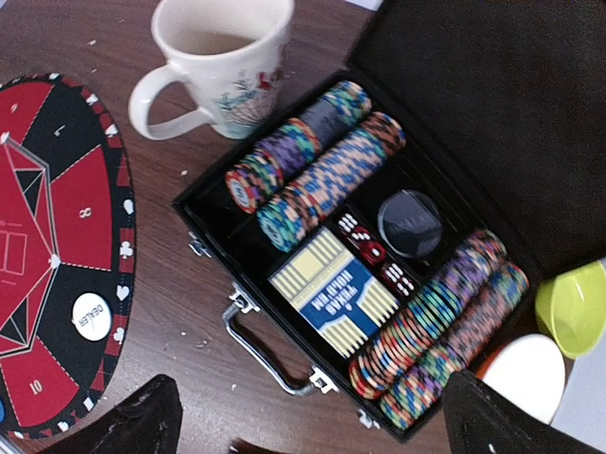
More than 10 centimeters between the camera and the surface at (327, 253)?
Yes
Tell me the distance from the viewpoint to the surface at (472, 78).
Around 21.5 centimeters
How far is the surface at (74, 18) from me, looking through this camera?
Around 31.6 centimeters
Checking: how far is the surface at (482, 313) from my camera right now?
Around 24.6 centimeters
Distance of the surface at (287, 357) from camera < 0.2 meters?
No
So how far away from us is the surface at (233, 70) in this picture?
Around 18.0 centimeters
